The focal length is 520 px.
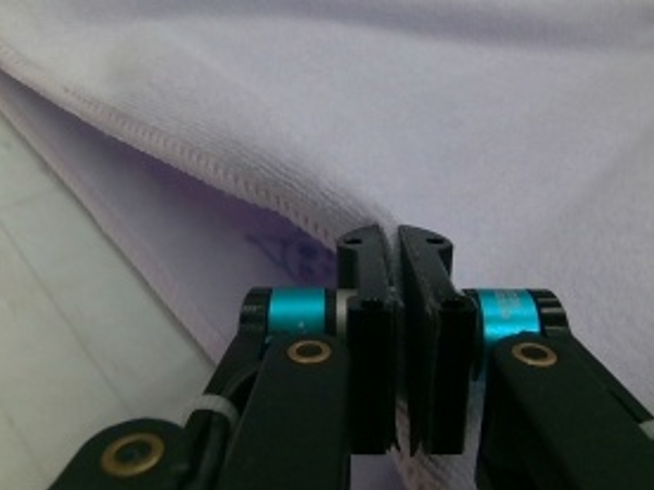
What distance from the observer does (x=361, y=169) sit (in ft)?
0.562

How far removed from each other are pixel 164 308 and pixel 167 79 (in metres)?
0.068

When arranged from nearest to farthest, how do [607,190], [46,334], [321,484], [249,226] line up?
[321,484] < [46,334] < [249,226] < [607,190]

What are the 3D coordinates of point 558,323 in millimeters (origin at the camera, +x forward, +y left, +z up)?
(80, -36, -12)

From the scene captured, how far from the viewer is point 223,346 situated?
0.413 feet

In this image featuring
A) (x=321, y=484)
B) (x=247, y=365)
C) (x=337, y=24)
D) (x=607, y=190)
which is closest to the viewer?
(x=321, y=484)

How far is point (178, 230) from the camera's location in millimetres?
145

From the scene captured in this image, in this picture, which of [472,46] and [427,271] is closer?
[427,271]

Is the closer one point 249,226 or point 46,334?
point 46,334

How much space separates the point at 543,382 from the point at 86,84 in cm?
14.8

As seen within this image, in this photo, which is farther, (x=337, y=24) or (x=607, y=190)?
(x=337, y=24)

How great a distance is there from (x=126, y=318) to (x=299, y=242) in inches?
2.06

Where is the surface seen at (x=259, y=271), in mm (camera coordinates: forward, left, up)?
(143, 19, -7)

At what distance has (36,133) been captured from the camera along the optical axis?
0.516 ft

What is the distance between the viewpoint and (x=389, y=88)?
0.661 feet

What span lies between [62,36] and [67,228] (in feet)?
0.232

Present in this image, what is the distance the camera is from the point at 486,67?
225 millimetres

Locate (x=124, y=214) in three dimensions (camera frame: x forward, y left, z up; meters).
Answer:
(0.150, 0.058, 0.009)

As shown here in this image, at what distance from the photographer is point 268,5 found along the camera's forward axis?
20.6cm

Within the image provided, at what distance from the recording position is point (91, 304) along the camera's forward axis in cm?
13.2

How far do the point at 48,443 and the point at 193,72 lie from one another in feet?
0.352

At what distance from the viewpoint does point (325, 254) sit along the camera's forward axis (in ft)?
0.503

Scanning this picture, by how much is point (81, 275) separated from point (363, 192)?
0.253ft
